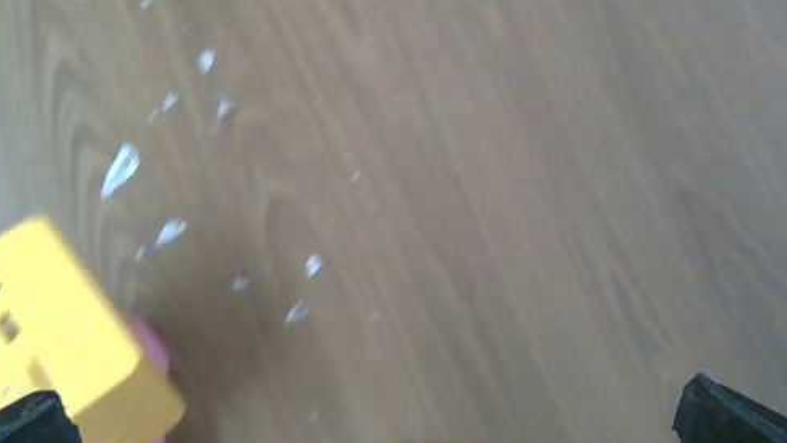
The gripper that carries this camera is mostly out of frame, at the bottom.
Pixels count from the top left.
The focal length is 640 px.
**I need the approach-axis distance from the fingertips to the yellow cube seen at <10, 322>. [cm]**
Approx. 6.5cm

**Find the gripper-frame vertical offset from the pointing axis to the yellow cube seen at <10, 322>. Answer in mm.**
Down by 30mm

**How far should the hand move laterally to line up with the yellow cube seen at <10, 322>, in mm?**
Left by 98mm

